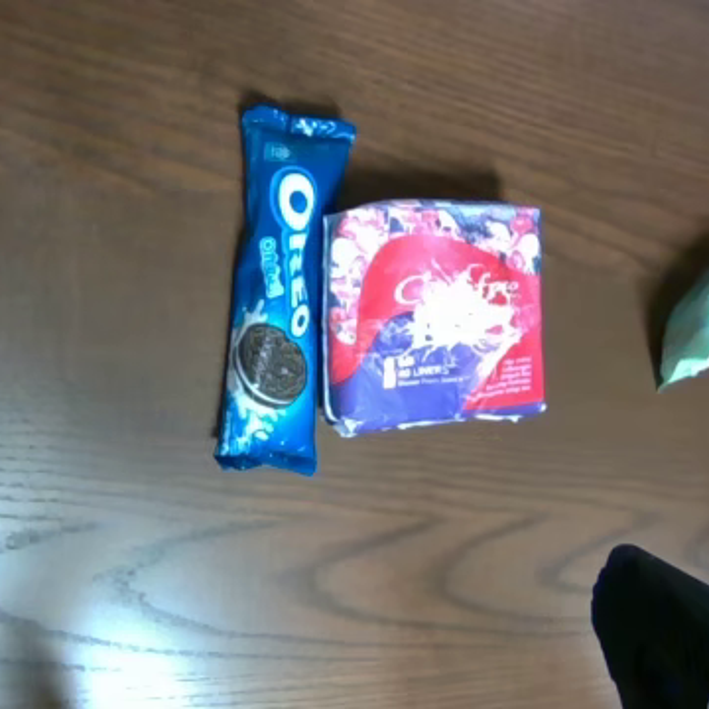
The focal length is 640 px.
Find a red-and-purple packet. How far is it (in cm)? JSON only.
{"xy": [432, 262], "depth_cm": 33.7}
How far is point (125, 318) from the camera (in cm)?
34.4
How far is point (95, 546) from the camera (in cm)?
35.1
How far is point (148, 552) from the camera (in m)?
0.36
